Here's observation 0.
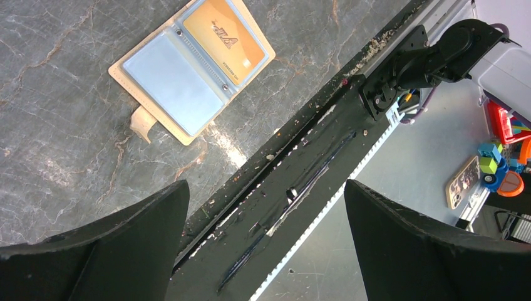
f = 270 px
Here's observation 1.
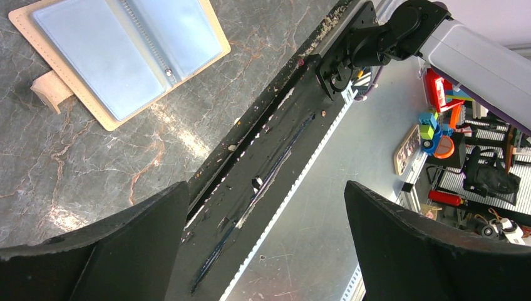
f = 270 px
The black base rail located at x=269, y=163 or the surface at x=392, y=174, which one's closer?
the black base rail located at x=269, y=163

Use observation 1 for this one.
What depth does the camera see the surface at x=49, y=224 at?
about 22.6 cm

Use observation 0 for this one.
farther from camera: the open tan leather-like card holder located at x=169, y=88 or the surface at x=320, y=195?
the surface at x=320, y=195

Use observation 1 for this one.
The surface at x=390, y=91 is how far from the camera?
about 61.2 cm

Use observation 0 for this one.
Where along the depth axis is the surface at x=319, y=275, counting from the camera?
about 43.9 cm

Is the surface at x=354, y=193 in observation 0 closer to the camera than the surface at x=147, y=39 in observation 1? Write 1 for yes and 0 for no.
1

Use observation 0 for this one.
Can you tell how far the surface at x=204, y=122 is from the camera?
about 29.8 cm

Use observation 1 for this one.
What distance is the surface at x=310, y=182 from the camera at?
about 46.2 cm

